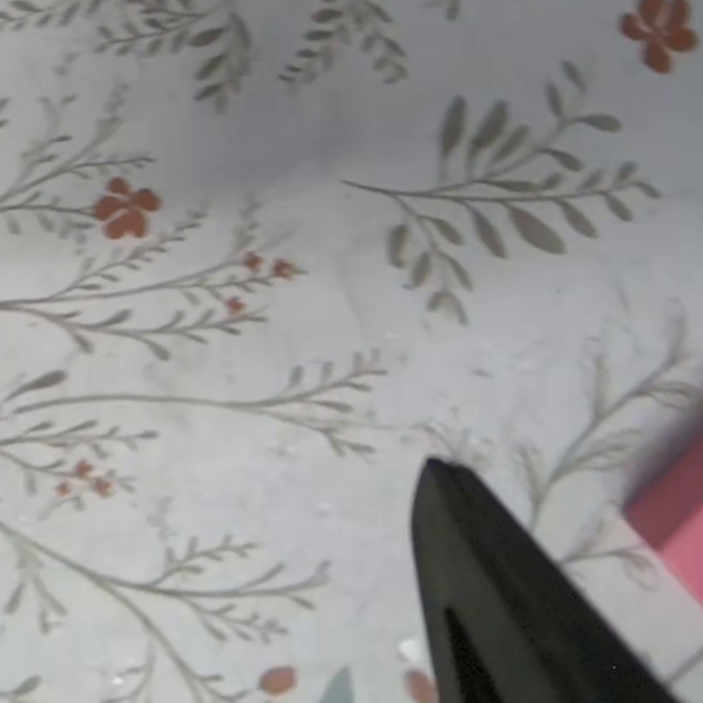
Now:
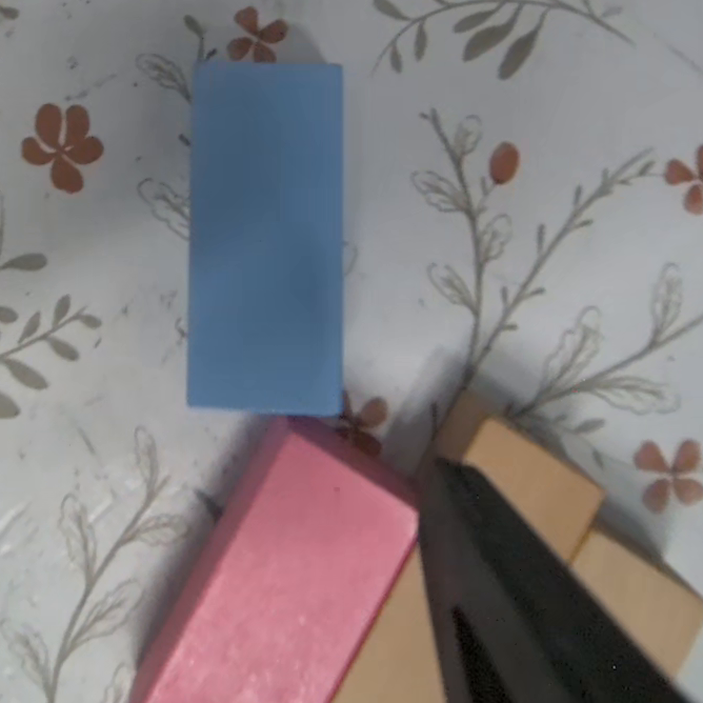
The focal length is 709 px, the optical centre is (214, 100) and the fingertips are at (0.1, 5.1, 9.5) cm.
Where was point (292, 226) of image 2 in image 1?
out of view
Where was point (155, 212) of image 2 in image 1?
out of view
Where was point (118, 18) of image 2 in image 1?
out of view
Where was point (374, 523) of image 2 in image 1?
out of view
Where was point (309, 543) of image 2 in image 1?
out of view
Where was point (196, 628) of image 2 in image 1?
out of view
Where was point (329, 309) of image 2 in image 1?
out of view
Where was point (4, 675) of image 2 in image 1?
[498, 475]
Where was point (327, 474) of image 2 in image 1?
out of view
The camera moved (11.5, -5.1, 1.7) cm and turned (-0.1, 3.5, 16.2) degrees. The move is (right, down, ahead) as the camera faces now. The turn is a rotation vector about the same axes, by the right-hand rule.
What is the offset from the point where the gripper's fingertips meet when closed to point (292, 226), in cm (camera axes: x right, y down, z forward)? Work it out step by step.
Same point in image 1: out of view, so can't triangulate
Estimated depth ≈ 13.3 cm
Right of the camera ≈ 1.5 cm
Down from the camera ≈ 2.2 cm
From the fingertips = (right, down, depth) - fingertips = (1.5, 2.2, 13.3) - (0.1, 5.1, 9.5) = (1.4, -2.9, 3.8) cm
If I closed now, would that point be between the fingertips? no
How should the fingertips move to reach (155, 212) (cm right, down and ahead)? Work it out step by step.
Same point in image 1: out of view, so can't triangulate
Estimated depth ≈ 14.8 cm
Right of the camera = (x - centre x) × depth / focal length = (155 - 214) × 14.8 / 709 = -1.2 cm
Down from the camera = (y - centre y) × depth / focal length = (212 - 100) × 14.8 / 709 = 2.3 cm
From the fingertips = (right, down, depth) - fingertips = (-1.2, 2.3, 14.8) - (0.1, 5.1, 9.5) = (-1.3, -2.8, 5.3) cm
If I closed now, would that point be between the fingertips? no
